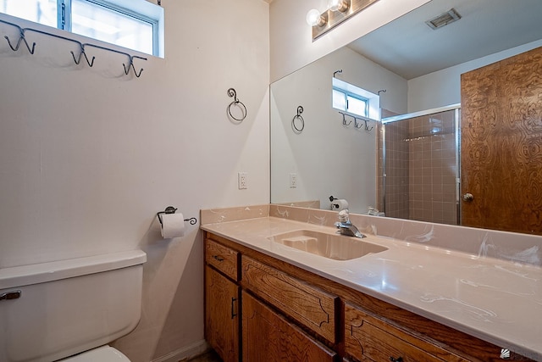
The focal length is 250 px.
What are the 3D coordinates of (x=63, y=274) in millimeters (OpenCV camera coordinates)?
(-874, 393, 1044)

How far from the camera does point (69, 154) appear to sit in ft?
3.96

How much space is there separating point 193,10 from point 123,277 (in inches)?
63.5

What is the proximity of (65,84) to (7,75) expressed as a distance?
0.64 feet

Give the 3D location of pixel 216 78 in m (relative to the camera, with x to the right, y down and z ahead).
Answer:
(-0.37, -0.70, 1.69)

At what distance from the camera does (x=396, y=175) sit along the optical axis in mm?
1317

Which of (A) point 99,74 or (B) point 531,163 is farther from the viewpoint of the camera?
(A) point 99,74

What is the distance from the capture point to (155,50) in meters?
1.55

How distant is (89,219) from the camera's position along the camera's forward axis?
125 cm

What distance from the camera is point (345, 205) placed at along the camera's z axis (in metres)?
1.52

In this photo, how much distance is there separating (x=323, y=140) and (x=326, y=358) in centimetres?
130

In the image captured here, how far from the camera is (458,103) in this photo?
108cm

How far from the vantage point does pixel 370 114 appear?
4.74ft

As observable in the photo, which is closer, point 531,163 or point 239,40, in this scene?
point 531,163

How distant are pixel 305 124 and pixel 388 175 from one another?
0.75 m

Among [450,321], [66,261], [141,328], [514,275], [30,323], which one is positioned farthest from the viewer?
[141,328]

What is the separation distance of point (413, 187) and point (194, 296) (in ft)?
4.75

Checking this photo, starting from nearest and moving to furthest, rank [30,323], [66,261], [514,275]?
1. [514,275]
2. [30,323]
3. [66,261]

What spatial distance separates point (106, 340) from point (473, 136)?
1847mm

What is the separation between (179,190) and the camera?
60.1 inches

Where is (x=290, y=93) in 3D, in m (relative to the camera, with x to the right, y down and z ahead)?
(0.15, -0.67, 1.90)

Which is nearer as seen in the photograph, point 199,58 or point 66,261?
point 66,261

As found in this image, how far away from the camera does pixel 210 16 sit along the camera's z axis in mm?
1655
